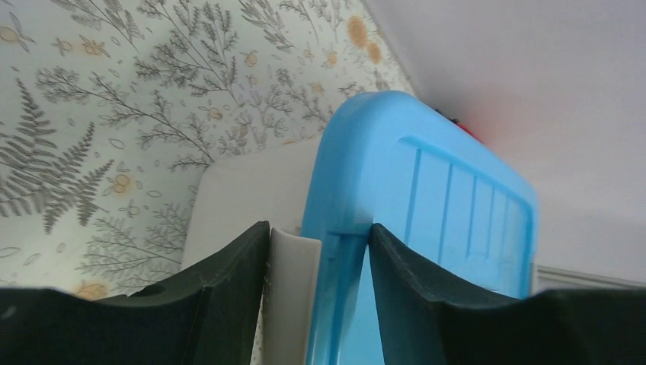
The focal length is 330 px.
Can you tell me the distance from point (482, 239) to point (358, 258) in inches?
6.29

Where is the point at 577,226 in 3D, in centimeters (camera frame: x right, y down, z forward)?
(54.6, 8.7, 70.1)

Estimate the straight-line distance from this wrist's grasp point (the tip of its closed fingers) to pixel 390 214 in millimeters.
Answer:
38

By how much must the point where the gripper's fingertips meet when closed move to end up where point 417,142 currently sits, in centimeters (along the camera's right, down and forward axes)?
(5.2, -4.2, 2.4)

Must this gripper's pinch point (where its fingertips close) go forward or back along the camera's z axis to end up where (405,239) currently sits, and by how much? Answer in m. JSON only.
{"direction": "forward", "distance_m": 0.026}

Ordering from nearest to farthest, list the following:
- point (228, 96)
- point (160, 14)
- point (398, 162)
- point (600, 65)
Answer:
point (398, 162), point (160, 14), point (228, 96), point (600, 65)

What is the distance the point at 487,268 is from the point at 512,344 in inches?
10.07

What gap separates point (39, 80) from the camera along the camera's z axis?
8.13 inches

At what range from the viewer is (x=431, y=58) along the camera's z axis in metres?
0.49

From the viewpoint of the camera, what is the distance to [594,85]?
42.2cm

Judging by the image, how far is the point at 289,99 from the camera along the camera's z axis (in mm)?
348

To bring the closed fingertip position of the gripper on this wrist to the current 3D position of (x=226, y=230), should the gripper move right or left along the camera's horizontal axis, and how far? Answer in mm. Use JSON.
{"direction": "left", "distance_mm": 66}

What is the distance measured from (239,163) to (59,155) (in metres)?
0.12

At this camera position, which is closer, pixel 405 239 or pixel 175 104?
pixel 405 239

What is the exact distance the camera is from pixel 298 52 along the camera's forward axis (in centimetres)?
35.6

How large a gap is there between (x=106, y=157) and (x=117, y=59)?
72 mm

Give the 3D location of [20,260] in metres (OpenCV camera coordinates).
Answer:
(-0.189, 0.046, 0.202)

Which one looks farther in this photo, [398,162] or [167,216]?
[167,216]

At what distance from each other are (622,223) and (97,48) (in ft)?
2.83

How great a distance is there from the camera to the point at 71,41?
0.22m

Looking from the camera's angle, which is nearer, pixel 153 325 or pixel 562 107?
pixel 153 325

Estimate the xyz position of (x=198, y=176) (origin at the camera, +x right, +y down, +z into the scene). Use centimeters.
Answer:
(-10.8, -0.8, 28.0)

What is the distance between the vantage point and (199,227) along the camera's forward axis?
0.26 metres

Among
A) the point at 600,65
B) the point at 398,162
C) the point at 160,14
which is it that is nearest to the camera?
the point at 398,162

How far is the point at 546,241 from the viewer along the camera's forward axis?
0.81m

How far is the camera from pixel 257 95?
0.32 meters

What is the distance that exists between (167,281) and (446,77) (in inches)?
20.66
